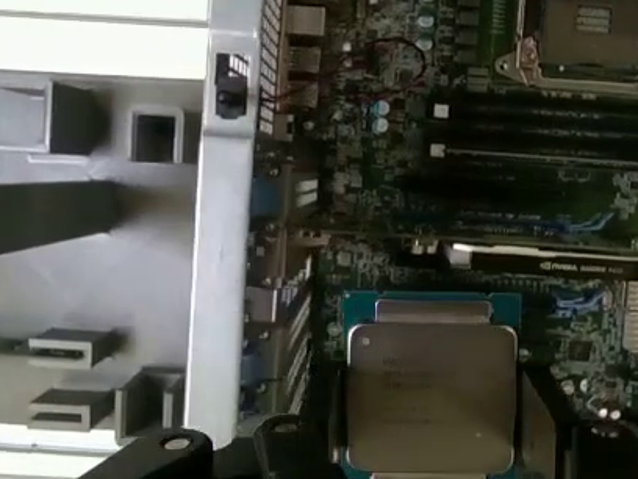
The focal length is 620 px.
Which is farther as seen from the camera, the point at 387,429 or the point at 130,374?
the point at 130,374

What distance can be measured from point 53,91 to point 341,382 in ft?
0.818

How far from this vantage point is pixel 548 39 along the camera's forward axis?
1.046 feet

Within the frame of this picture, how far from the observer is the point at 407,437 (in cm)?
15.9

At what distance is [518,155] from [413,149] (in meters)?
0.057

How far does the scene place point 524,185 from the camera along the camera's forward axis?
330mm

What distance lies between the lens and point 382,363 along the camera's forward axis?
0.159m

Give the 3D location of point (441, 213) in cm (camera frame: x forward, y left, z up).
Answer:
(33.8, -6.8, 1.4)

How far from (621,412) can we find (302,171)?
0.750 ft

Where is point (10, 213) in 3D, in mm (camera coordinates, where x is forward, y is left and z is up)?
(267, 127, 11)

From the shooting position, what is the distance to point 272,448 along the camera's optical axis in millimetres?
107

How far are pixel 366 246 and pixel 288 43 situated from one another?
0.116 meters

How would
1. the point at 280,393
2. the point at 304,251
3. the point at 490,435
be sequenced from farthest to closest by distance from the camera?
the point at 304,251
the point at 280,393
the point at 490,435

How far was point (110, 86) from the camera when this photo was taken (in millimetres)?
366

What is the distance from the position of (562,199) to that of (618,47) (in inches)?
3.48

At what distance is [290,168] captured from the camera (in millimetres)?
235

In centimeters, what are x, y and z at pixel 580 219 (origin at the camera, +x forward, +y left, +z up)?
(33.1, -14.6, 1.1)

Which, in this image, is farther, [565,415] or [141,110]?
[141,110]

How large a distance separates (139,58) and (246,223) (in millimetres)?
214

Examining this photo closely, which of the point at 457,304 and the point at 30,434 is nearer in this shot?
the point at 457,304

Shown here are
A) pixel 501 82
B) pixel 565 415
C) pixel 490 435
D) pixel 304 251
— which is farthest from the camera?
pixel 501 82

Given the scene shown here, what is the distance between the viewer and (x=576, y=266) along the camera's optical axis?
0.265 m

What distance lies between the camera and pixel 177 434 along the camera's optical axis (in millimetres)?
110
